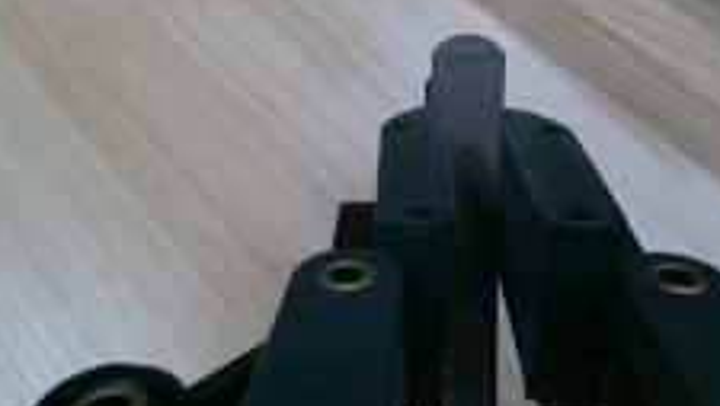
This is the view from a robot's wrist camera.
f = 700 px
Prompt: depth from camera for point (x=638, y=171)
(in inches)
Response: 5.6 in

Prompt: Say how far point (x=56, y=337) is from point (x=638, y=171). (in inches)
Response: 4.8 in

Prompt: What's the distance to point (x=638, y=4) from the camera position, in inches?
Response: 6.4 in

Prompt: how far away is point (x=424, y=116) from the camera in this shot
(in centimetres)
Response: 9.6 cm

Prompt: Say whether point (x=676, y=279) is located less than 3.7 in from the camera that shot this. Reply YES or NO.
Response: YES

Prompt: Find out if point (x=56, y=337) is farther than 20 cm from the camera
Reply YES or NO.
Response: NO

